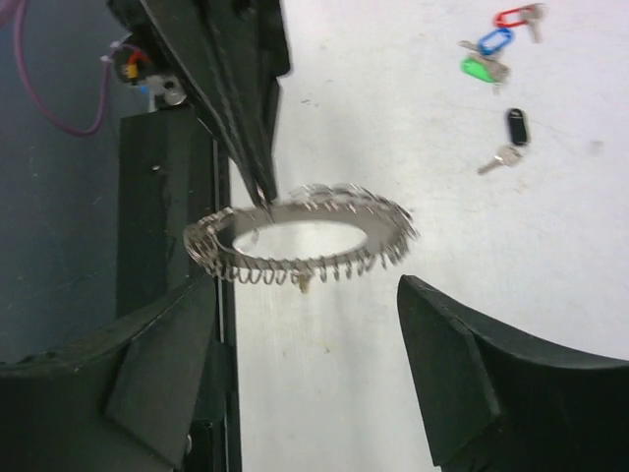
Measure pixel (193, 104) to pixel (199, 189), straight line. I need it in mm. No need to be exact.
314
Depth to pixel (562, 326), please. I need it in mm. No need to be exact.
409
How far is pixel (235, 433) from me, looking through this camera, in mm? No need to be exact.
438
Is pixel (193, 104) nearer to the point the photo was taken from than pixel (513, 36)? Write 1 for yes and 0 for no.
1
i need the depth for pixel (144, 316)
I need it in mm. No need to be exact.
101
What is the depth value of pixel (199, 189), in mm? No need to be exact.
508
